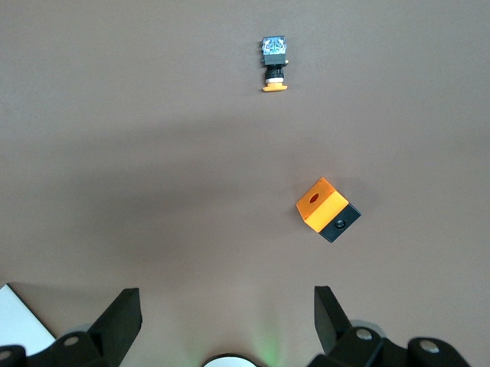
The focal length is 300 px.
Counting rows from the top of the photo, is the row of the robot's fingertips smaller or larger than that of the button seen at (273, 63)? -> Larger
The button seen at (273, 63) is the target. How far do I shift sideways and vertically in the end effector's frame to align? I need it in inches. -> 2.1 inches right, then 8.2 inches up
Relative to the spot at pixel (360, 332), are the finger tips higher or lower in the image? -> Higher
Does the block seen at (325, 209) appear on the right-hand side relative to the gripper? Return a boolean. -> True
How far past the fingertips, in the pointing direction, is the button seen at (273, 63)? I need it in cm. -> 30.5 centimeters
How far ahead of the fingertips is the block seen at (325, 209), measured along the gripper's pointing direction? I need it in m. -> 0.312 meters
